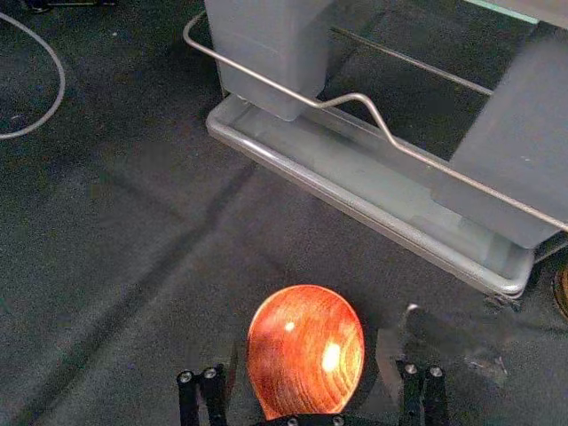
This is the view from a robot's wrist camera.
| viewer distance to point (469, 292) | 8 inches |
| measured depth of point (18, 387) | 8 inches |
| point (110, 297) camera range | 9 inches |
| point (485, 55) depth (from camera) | 12 inches |
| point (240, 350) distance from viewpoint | 8 inches |
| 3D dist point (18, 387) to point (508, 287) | 11 inches |
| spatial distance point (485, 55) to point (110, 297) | 14 inches |
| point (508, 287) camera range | 8 inches |
